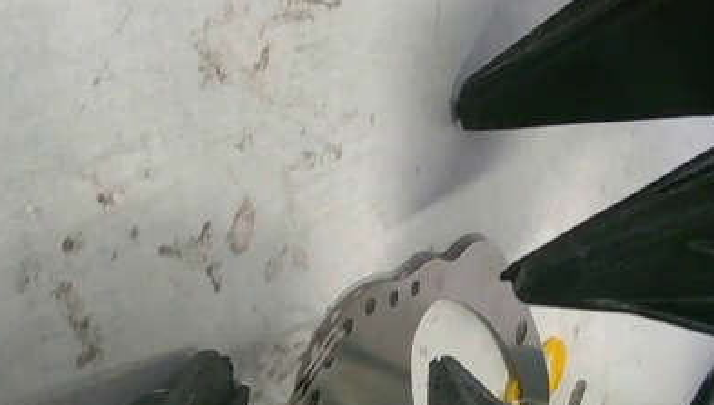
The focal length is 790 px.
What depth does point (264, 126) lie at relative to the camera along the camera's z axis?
0.156 m

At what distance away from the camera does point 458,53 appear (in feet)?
0.699

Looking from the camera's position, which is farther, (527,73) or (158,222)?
(527,73)

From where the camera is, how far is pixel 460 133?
0.719 ft

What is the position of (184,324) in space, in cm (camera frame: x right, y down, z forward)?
(-3.2, 2.3, 14.3)

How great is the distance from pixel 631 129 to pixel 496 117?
0.146 meters

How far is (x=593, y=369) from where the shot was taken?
339mm

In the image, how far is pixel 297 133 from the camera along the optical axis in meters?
0.163

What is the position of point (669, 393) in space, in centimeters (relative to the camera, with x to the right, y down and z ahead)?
(18.9, 11.5, 46.5)

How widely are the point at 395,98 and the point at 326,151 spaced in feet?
0.092

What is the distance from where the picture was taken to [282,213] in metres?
0.162

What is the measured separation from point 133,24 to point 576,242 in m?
0.097

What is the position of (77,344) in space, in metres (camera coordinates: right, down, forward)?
(-0.045, 0.023, 0.125)

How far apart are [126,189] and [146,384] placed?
3.5 cm

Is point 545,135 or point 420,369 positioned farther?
point 545,135

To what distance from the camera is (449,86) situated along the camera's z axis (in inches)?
8.32

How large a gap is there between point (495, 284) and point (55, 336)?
5.96 inches

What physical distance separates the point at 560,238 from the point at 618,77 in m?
0.063

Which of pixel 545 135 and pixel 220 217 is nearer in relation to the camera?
pixel 220 217

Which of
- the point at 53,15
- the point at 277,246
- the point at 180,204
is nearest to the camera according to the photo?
the point at 53,15

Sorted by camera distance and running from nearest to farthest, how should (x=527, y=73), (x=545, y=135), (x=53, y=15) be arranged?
(x=53, y=15) < (x=527, y=73) < (x=545, y=135)

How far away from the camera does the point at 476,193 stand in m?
0.232

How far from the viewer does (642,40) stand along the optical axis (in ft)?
0.663
